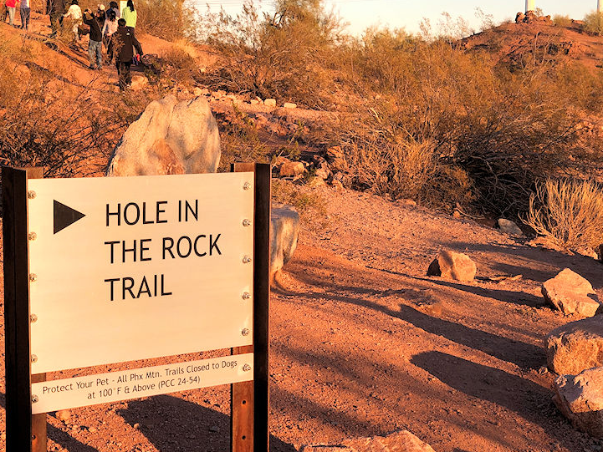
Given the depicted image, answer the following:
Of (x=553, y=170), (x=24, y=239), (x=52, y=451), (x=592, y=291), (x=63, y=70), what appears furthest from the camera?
(x=63, y=70)

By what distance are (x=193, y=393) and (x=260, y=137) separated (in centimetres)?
1052

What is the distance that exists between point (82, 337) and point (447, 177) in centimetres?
1177

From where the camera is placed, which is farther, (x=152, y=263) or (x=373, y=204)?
(x=373, y=204)

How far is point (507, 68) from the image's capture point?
18363 mm

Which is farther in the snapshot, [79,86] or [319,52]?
[319,52]

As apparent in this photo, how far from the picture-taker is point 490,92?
607 inches

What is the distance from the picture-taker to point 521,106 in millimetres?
14780

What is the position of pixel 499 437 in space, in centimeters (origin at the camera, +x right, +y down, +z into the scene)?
(112, 120, 440)

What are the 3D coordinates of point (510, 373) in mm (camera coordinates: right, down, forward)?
(1437, 1017, 5345)

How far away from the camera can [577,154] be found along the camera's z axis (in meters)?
15.0

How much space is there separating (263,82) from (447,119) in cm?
696

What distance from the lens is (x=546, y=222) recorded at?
1302 centimetres

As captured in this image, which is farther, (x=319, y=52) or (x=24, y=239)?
(x=319, y=52)

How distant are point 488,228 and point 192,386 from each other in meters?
9.35

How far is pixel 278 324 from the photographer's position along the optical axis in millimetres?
6145

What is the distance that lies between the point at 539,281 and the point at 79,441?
18.9 feet

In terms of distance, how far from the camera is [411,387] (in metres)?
5.06

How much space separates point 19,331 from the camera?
271 cm

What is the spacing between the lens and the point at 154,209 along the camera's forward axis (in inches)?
117

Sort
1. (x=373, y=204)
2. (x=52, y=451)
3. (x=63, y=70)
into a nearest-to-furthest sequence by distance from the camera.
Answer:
(x=52, y=451), (x=373, y=204), (x=63, y=70)

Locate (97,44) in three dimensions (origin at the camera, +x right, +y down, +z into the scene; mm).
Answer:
(-5159, -4588, 19942)

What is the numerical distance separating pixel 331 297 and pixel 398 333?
1.18m
